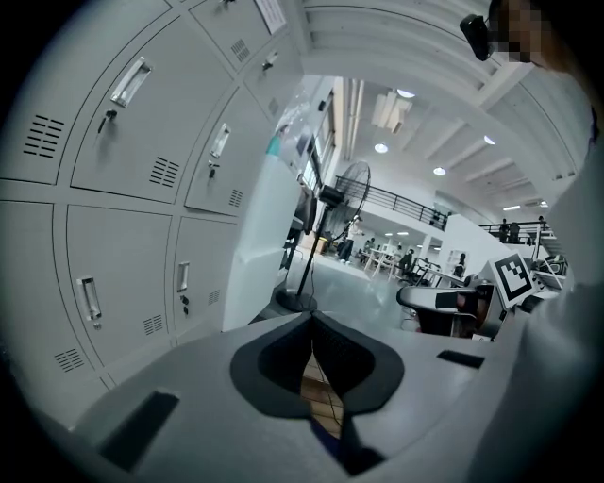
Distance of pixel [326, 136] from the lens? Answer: Roughly 3857 millimeters.
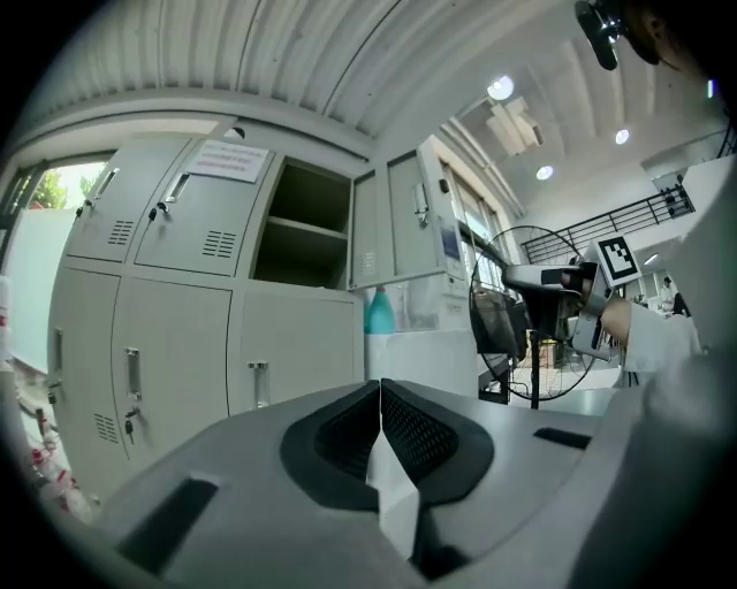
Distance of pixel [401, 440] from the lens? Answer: Roughly 81 millimeters.
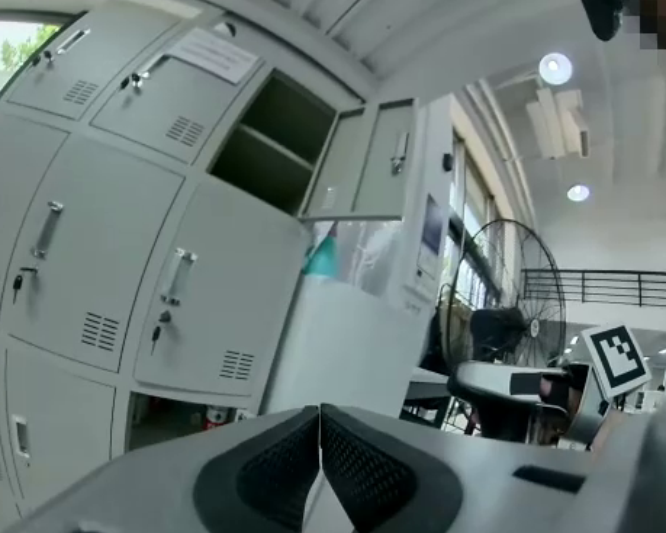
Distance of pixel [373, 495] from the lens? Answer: Roughly 54 millimeters.
